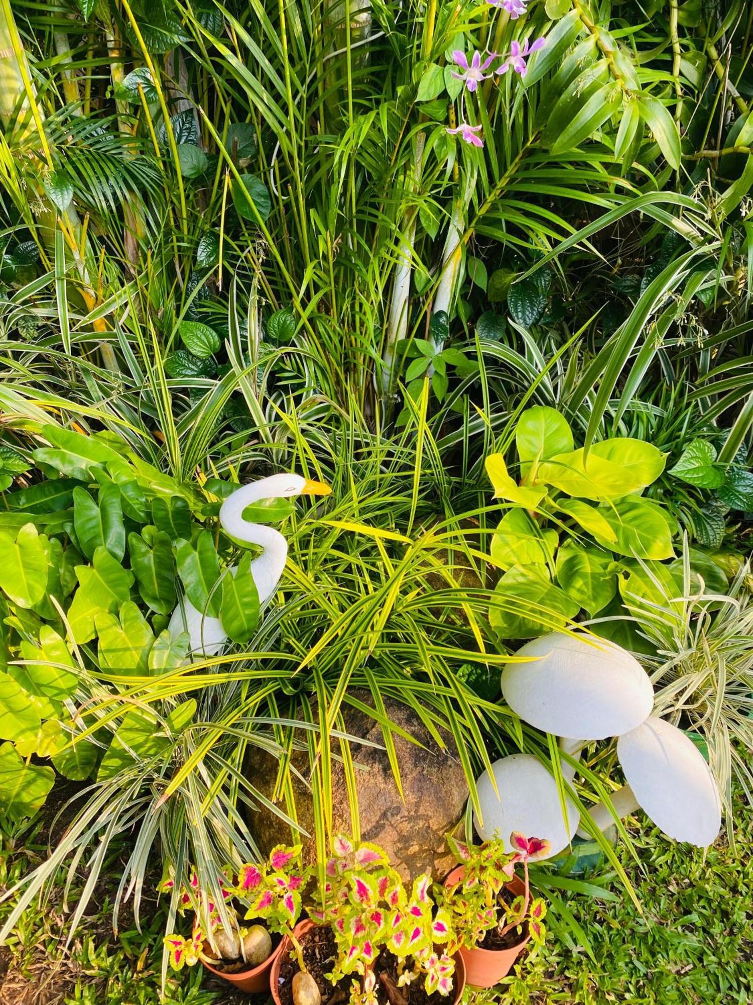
| the brown boulder at x=377, y=794 physical width | 0.37 m |
| the white bird statue at x=259, y=567 z distance from camera | 1.39 m |
| the potted plant at x=493, y=904 real width | 0.17 m |
